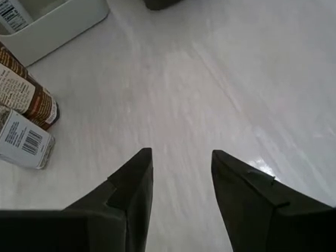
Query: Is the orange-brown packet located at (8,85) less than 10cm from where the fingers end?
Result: No
